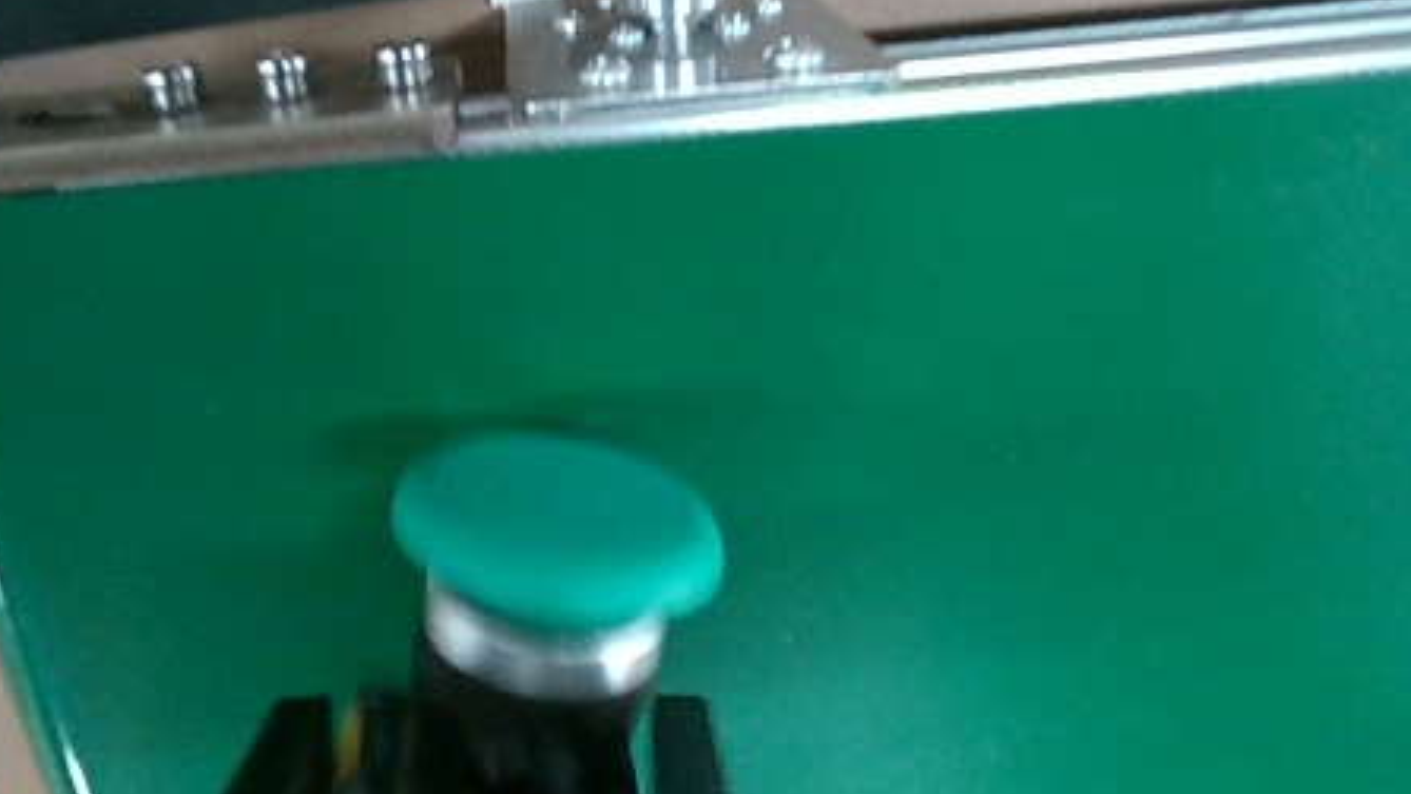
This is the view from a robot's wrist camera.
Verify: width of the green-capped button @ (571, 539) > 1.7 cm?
Yes.
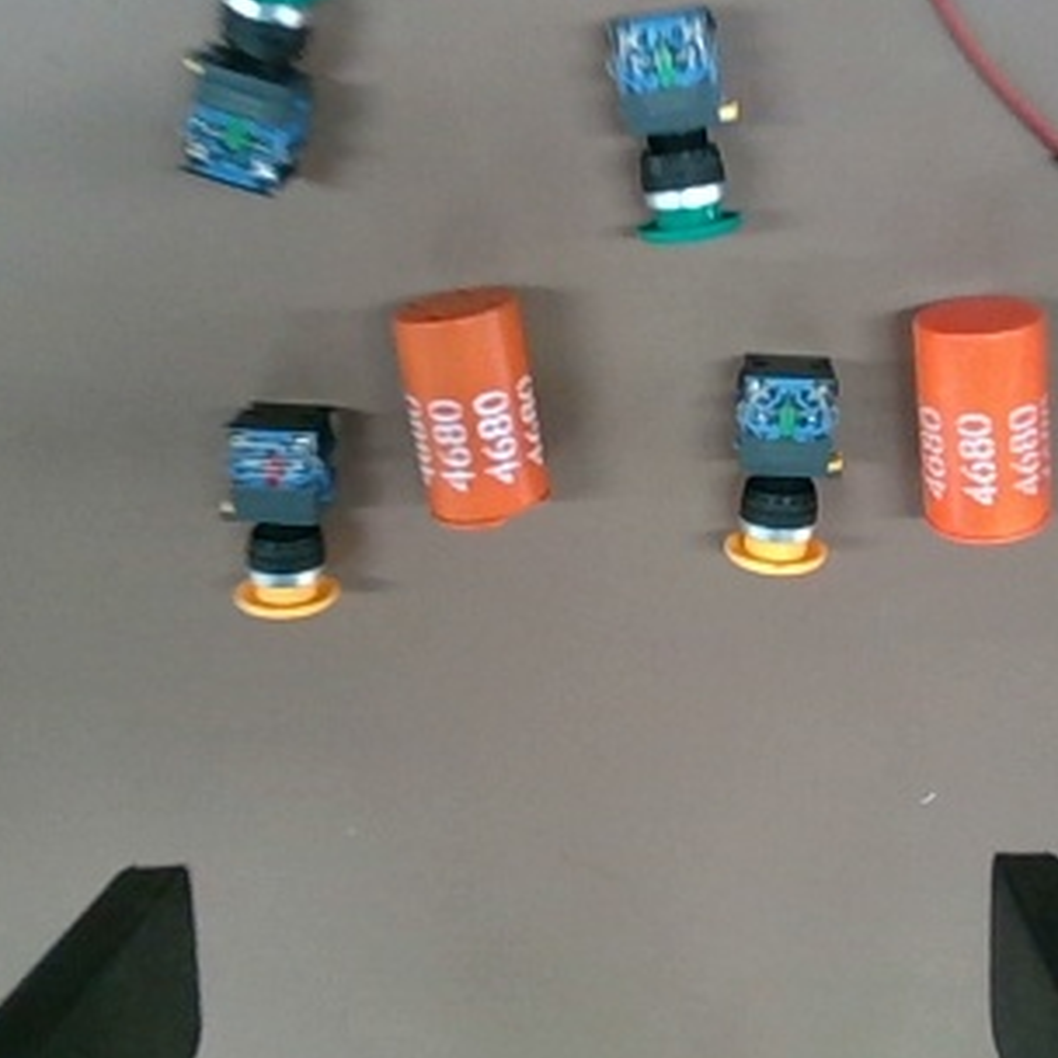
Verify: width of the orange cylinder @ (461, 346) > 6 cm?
No.
